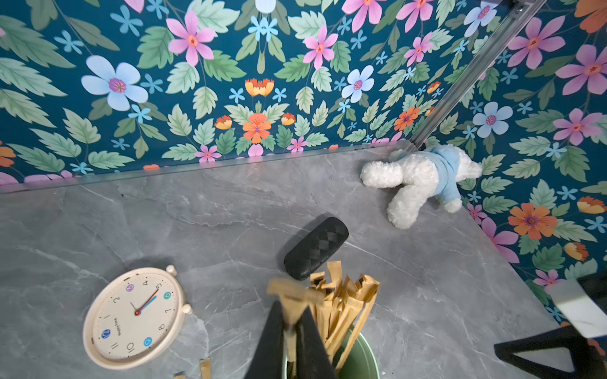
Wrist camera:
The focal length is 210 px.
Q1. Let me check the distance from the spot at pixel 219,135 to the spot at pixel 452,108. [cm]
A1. 71.0

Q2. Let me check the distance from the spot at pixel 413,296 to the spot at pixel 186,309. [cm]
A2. 43.7

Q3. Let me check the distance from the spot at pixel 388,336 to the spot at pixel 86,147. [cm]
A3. 67.6

